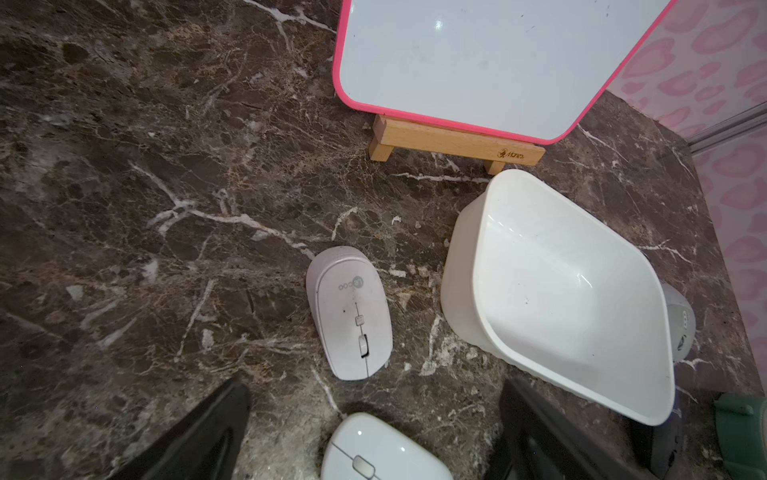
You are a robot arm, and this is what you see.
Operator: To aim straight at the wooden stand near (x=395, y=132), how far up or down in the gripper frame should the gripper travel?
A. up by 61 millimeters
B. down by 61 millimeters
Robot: A
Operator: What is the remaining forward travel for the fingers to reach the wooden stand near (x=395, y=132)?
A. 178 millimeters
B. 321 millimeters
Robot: A
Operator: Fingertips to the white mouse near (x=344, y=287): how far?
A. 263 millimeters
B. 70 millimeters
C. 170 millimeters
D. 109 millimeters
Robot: D
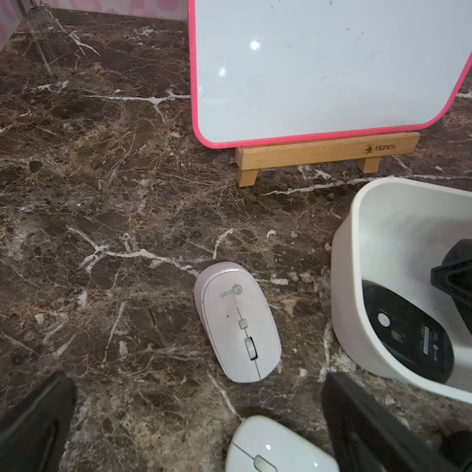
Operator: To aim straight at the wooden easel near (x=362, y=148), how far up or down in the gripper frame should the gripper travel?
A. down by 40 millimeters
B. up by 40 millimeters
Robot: B
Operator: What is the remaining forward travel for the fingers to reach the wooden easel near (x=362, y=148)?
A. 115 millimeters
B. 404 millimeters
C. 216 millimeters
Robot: C
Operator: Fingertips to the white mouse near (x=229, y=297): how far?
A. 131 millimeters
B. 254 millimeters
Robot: A
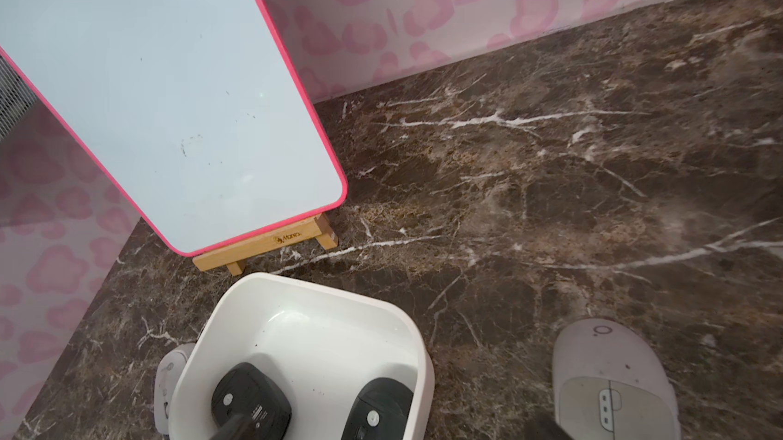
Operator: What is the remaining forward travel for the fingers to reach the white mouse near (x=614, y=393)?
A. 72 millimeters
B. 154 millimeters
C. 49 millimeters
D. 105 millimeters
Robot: A
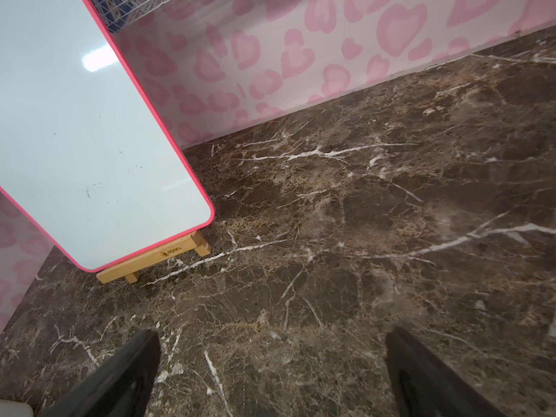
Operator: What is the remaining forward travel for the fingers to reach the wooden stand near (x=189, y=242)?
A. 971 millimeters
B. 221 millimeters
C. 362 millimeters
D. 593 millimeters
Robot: B
